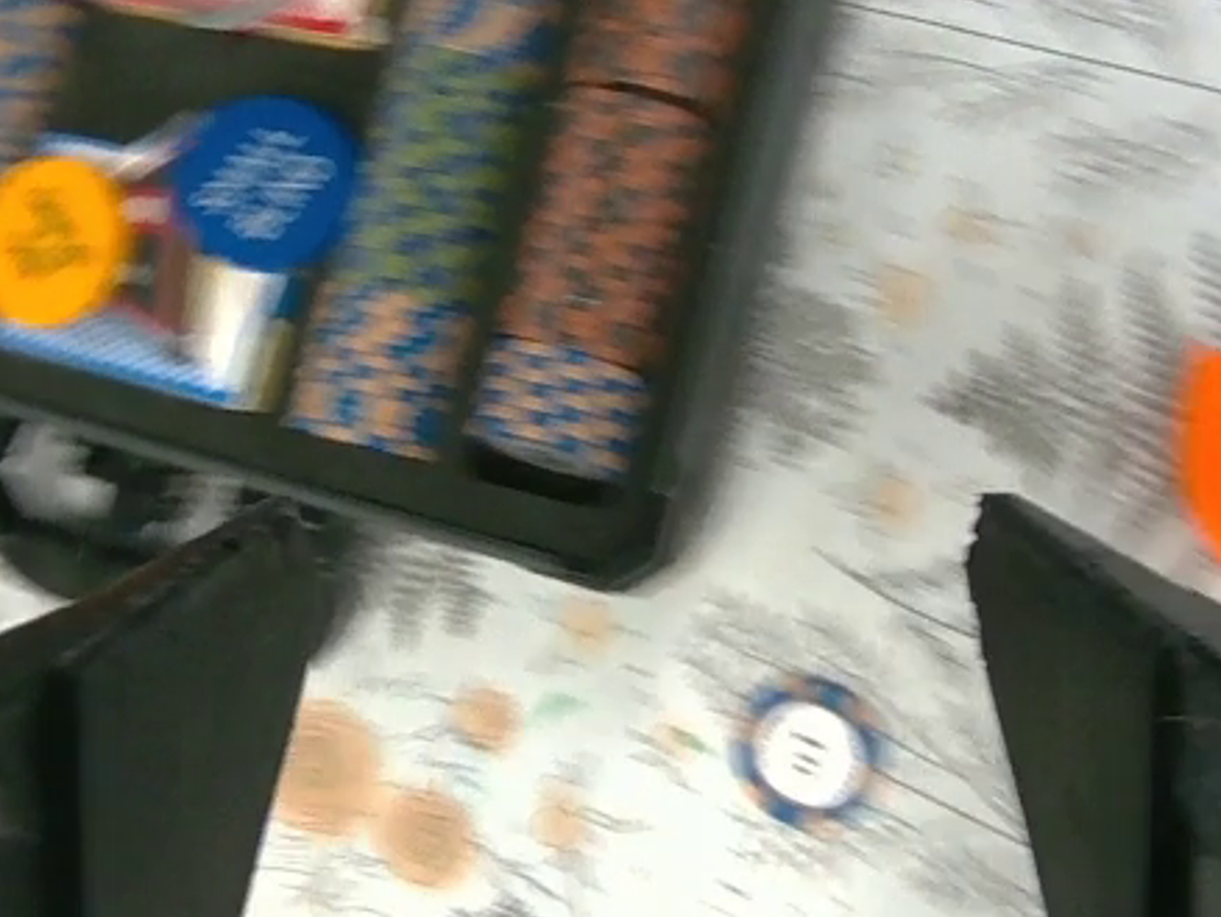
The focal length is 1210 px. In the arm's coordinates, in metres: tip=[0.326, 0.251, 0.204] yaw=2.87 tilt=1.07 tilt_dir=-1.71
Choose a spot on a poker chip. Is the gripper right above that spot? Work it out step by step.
Poker chip: pixel (812, 753)
Going straight down, the gripper lands at: (827, 563)
Error right in the picture ≈ -0.006 m
Error up in the picture ≈ -0.052 m
Picture right, in the arm's axes = (cos(yaw), sin(yaw)) = (cos(2.87), sin(2.87)) = (-0.963, 0.268)
Picture up, in the arm's axes = (-sin(yaw), cos(yaw)) = (-0.268, -0.963)
Move = error right × picture right + error up × picture up = -0.006 × (-0.963, 0.268) + (-0.052) × (-0.268, -0.963) = (0.020, 0.048) m
New position = tip + move = (0.326, 0.251) + (0.020, 0.048) = (0.346, 0.299) m
Length of the move = √(0.020² + 0.048²) = 0.052 m
Lined up (within 0.02 m)? 0.052 ≥ 0.02, so no
